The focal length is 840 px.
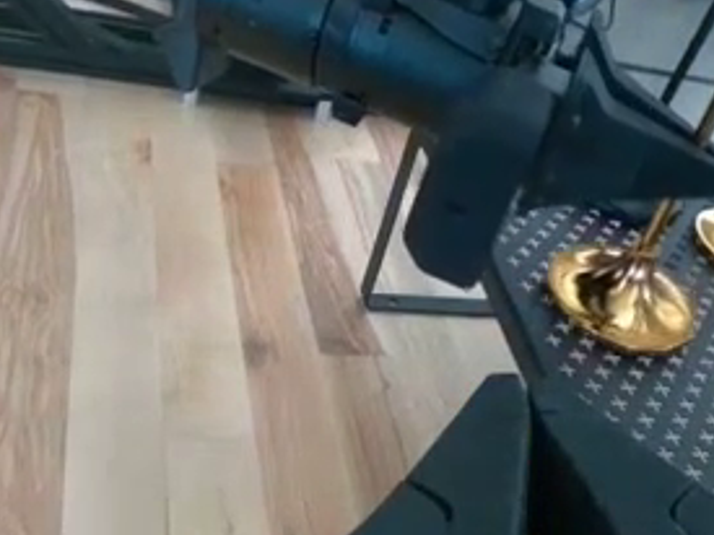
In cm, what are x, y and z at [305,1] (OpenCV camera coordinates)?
(-1.6, -8.4, 26.8)

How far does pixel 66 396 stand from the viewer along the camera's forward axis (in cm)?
42.3

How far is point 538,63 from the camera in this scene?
26.6 cm

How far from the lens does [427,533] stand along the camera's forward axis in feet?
0.212

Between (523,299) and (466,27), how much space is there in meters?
0.123

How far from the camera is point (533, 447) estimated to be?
0.084 m

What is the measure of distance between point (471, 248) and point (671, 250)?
0.174 metres

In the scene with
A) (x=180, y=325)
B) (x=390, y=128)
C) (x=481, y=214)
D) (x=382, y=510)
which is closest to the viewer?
(x=382, y=510)

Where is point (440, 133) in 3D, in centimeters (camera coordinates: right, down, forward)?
(2.7, -4.3, 27.0)

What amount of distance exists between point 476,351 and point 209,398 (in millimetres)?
170

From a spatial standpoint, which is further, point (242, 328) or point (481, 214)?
point (242, 328)

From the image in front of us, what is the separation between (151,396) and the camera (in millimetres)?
435

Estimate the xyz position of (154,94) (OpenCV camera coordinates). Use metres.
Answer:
(-0.153, -0.132, 0.667)

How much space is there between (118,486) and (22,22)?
41.9 centimetres

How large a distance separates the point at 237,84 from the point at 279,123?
46mm

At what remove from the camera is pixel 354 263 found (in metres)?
0.561

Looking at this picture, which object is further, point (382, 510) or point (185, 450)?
point (185, 450)

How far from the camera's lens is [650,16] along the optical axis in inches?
157.21

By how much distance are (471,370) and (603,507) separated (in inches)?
17.56

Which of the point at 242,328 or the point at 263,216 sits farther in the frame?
the point at 263,216

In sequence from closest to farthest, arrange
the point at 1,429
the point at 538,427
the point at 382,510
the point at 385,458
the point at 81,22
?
the point at 382,510 < the point at 538,427 < the point at 1,429 < the point at 385,458 < the point at 81,22

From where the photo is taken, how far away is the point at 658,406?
0.308 meters

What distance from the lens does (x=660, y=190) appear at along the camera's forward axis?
287mm
